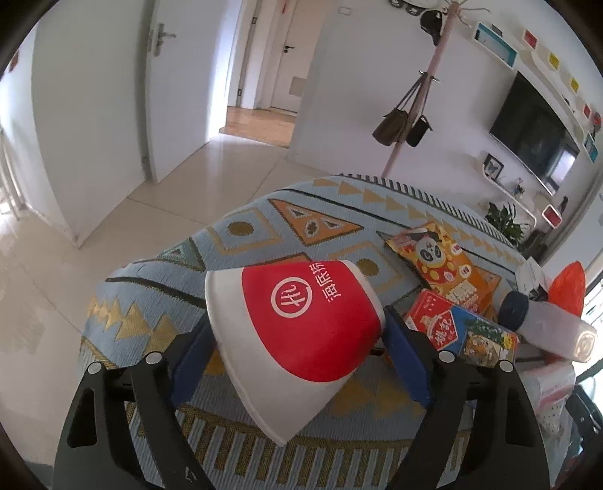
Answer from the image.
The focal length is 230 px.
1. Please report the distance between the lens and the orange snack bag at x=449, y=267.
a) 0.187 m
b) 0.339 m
a
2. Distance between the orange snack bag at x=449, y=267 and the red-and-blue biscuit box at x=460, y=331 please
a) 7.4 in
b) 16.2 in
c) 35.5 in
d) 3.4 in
d
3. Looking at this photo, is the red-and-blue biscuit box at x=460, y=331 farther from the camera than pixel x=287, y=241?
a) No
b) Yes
a
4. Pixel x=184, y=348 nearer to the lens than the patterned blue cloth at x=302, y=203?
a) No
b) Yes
b
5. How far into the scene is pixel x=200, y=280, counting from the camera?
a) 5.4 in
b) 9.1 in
a
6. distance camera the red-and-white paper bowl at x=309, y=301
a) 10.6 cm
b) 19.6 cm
a
